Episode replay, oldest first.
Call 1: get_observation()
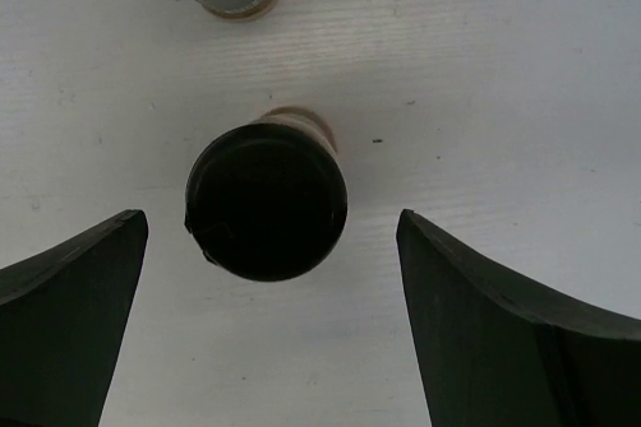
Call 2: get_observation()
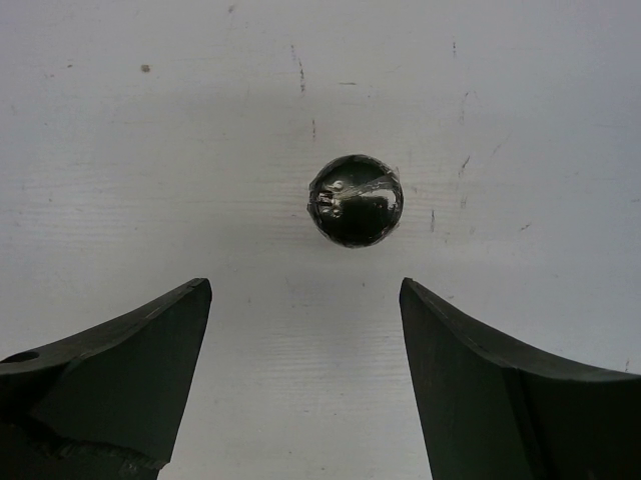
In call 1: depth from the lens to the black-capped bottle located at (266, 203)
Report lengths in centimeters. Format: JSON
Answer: {"result_cm": 12.1}
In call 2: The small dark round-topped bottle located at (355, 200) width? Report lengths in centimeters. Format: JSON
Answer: {"result_cm": 4.1}
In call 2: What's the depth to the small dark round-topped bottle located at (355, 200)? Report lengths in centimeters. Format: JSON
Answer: {"result_cm": 16.9}
